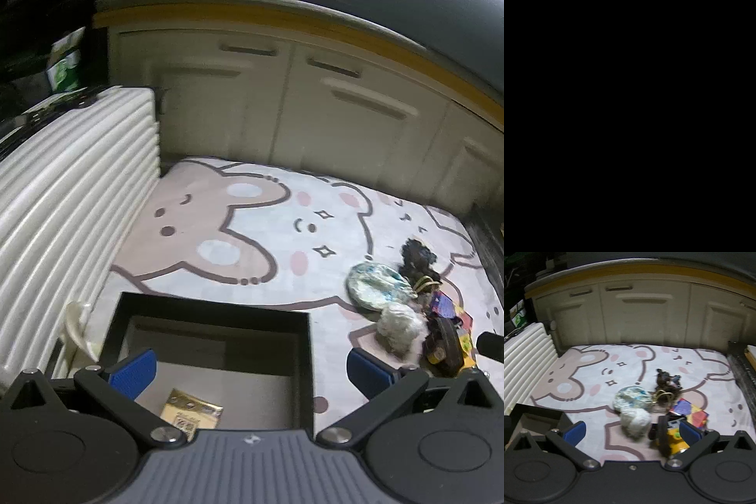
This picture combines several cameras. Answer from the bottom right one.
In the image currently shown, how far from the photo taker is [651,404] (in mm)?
343

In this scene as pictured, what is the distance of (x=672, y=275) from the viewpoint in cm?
39.4

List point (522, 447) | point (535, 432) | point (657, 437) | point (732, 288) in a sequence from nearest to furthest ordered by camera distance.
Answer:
point (522, 447)
point (657, 437)
point (535, 432)
point (732, 288)

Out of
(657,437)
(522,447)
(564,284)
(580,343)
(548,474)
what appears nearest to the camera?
(548,474)

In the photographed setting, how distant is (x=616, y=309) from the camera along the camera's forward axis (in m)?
0.54

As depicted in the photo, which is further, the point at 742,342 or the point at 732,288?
the point at 742,342

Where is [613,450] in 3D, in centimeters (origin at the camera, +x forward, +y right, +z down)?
(28.3, -3.7, 15.6)

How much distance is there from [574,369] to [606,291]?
1.096ft

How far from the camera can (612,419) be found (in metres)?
0.34

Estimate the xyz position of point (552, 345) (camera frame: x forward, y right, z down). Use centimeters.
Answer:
(57.0, -34.8, -14.9)

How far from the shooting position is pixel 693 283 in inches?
15.99

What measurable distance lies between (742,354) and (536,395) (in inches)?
30.65

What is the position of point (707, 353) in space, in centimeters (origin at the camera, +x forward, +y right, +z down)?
(53.9, 32.4, -10.8)

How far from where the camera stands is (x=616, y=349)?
1.962 ft

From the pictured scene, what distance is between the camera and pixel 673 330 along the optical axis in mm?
556

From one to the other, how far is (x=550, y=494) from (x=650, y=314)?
590mm

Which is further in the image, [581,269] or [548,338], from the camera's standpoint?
[548,338]

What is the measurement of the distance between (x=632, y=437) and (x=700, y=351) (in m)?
0.45

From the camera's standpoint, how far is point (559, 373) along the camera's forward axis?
517 mm

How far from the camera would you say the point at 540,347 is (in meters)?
0.50

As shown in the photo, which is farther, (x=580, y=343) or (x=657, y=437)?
(x=580, y=343)

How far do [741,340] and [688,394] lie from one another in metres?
0.41

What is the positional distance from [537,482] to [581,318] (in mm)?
657
